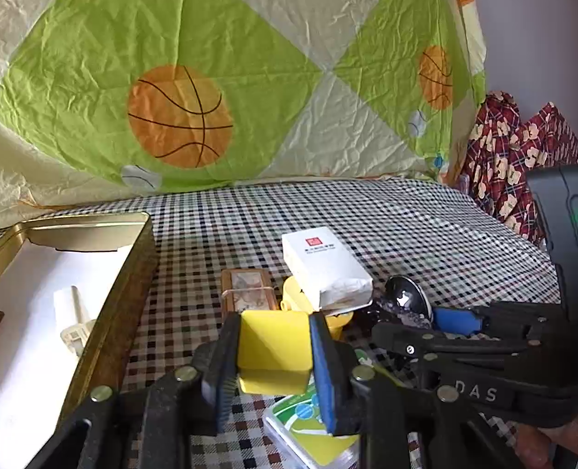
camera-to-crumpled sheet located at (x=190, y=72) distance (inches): 13.0
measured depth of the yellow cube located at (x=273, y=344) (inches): 4.1
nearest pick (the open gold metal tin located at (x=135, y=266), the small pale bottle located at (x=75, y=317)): small pale bottle
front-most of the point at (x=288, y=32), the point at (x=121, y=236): point at (x=121, y=236)
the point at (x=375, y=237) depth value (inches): 14.1
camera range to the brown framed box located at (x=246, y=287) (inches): 8.9
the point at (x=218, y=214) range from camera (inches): 15.0
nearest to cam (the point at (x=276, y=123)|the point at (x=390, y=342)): point at (x=390, y=342)
